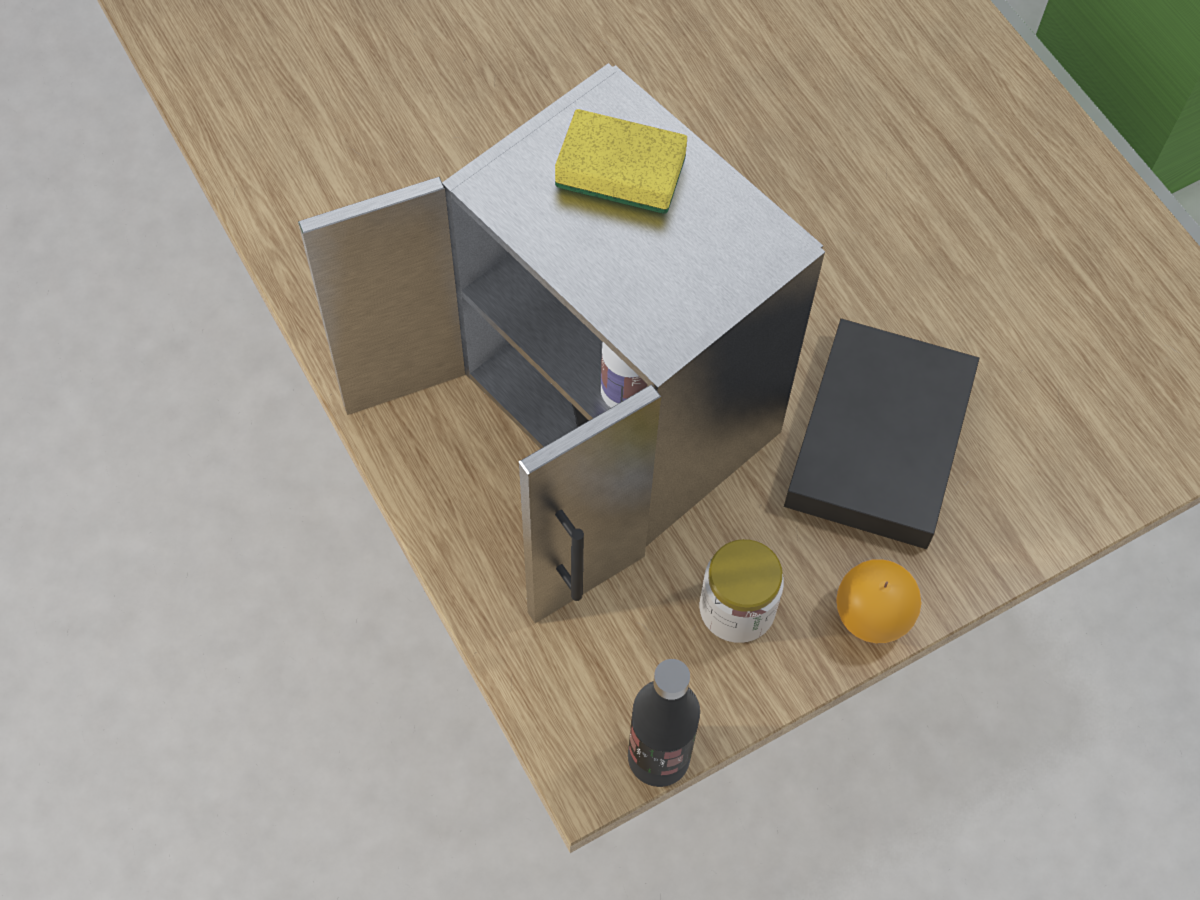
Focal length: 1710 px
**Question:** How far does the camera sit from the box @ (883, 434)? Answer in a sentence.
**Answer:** Its depth is about 5.7 ft.

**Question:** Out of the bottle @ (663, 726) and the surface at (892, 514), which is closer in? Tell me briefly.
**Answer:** The bottle @ (663, 726), it seems.

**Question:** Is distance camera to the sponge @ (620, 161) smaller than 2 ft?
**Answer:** no

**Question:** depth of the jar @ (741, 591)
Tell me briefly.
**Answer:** Close to 5.3 ft.

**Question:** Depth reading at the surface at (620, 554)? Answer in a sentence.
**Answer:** Its depth is about 5.5 ft.

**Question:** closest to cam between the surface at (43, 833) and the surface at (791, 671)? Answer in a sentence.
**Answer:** Pretty sure it's the surface at (791, 671).

